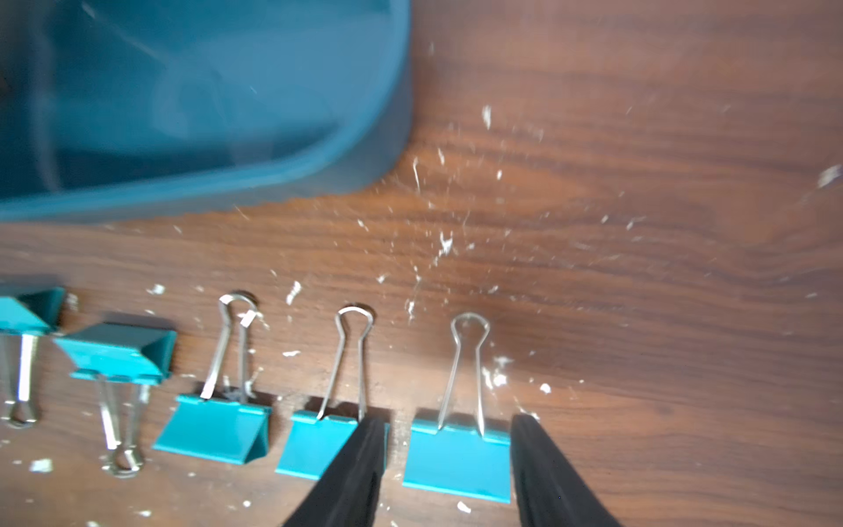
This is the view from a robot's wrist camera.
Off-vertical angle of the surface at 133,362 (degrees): 55
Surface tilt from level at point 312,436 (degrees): 38
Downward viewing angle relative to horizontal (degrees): 83
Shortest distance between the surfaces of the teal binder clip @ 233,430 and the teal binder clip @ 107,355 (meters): 0.013
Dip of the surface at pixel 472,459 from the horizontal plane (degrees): 39
